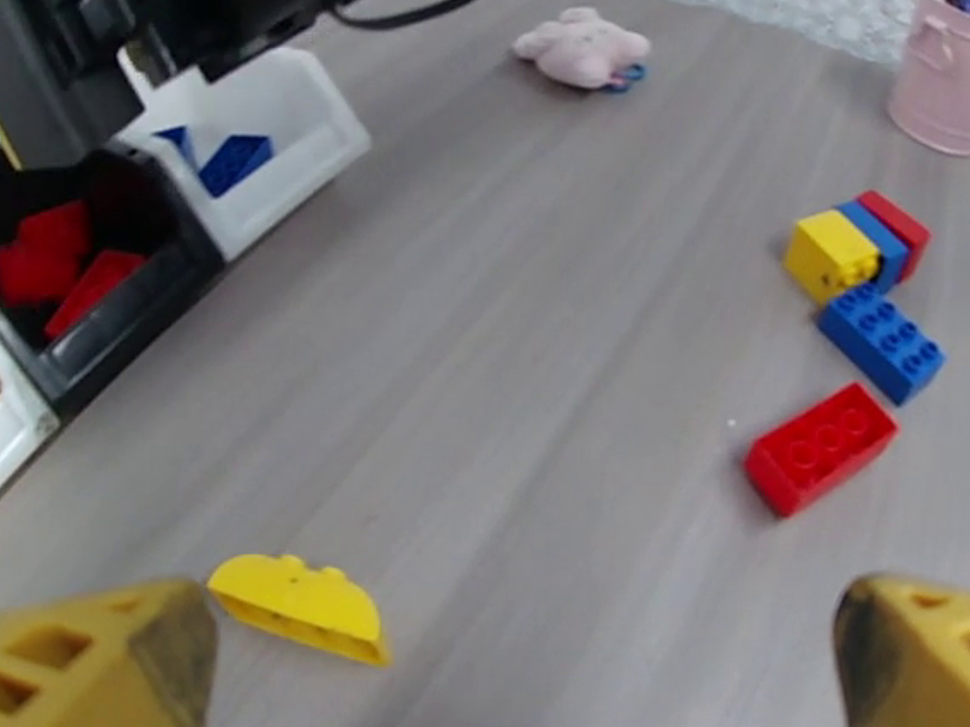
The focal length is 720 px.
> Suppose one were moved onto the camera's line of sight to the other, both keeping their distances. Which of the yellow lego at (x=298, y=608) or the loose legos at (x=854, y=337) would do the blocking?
The yellow lego.
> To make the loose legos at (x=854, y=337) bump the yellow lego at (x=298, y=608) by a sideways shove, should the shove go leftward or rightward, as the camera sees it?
Leftward.
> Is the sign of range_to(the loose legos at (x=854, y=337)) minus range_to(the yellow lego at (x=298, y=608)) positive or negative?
Positive.
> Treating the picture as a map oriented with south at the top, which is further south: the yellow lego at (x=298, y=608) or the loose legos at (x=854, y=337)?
The loose legos.
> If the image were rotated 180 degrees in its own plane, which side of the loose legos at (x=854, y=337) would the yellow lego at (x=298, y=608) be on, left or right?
Right.
